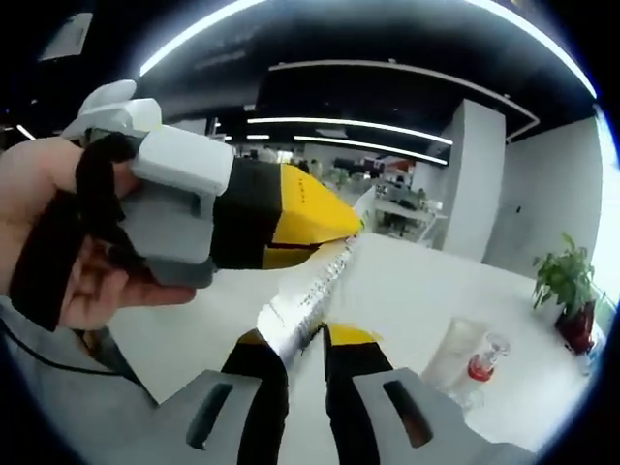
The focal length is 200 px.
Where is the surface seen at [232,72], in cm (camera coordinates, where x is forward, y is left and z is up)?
(40.1, 20.1, 43.7)

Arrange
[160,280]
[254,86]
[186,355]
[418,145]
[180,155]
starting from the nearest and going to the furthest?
[180,155], [160,280], [186,355], [254,86], [418,145]

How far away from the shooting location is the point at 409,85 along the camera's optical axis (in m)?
2.382

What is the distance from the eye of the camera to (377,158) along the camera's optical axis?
13.979ft

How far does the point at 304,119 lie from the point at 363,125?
4.332 ft

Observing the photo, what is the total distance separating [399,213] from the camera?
7.775ft

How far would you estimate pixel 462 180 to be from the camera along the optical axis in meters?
2.053

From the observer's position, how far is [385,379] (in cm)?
5.4

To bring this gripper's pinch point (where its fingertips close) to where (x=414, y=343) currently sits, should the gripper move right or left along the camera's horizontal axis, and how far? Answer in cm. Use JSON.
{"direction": "right", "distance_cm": 21.8}

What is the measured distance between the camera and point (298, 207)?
0.242ft

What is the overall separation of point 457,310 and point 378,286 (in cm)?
27.3

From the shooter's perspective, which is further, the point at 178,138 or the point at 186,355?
the point at 186,355

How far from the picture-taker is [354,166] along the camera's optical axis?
4466 mm

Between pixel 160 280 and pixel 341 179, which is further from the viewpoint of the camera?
pixel 341 179

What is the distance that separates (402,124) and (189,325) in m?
4.790

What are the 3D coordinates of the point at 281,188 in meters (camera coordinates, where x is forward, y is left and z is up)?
(0.073, 0.009, 0.016)

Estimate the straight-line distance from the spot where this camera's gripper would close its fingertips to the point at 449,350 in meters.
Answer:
0.163

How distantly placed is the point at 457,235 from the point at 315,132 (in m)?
3.716

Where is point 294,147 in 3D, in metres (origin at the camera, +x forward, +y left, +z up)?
(4.757, 0.302, 2.117)

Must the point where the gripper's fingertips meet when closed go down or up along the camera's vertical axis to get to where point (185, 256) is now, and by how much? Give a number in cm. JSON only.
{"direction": "up", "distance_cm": 4.8}

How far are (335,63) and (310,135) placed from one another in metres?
2.364

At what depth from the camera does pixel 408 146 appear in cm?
397.7

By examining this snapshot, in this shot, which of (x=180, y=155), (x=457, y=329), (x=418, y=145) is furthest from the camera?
(x=418, y=145)

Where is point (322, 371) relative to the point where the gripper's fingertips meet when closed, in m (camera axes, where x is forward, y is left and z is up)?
(0.154, -0.015, -0.170)

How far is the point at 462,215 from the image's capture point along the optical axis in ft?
7.030

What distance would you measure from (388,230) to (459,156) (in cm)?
165.5

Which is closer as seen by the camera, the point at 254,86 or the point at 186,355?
the point at 186,355
